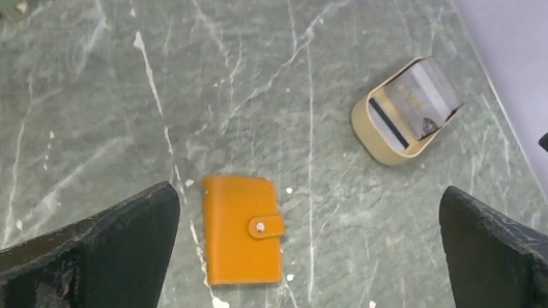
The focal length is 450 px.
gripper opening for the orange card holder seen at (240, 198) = 0.080 m
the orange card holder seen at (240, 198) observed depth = 0.453 m
